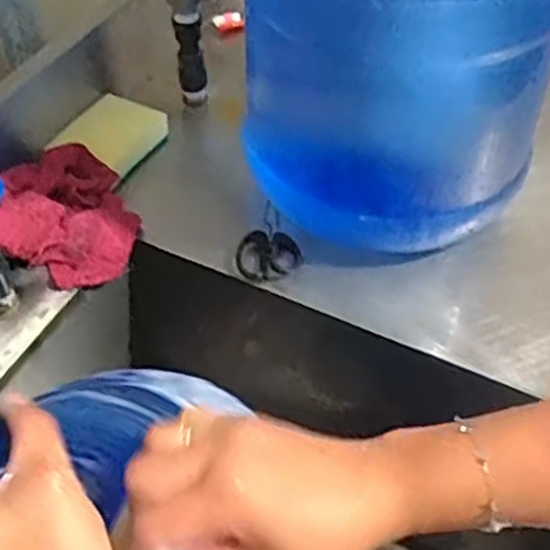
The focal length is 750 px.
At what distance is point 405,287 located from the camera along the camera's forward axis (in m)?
0.63

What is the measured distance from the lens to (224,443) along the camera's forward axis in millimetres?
349

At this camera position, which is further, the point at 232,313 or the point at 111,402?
the point at 232,313

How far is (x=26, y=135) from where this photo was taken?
0.74 m

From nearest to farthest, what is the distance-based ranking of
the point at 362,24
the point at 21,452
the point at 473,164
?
1. the point at 21,452
2. the point at 362,24
3. the point at 473,164

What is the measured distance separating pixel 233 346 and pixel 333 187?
43.1cm

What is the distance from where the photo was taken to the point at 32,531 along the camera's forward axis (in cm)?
29.9

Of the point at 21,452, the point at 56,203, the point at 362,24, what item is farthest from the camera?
the point at 56,203

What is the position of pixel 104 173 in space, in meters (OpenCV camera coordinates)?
(-0.155, -0.092, 0.679)

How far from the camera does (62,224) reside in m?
0.65

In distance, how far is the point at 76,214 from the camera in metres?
0.65

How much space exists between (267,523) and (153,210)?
0.54 meters

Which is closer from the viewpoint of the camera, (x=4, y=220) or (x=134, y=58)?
(x=4, y=220)

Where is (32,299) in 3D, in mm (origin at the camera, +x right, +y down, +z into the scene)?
(-205, 20, 636)

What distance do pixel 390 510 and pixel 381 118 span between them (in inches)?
13.22

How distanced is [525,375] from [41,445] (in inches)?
15.36

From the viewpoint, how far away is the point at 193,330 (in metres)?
1.00

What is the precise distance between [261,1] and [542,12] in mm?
189

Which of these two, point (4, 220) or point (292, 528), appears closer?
point (292, 528)

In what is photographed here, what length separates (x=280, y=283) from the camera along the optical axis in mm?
630

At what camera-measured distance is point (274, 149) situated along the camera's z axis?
0.65m

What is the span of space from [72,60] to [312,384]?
520 millimetres

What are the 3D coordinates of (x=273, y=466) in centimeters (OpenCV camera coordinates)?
(-0.1, 8.8, 34.7)
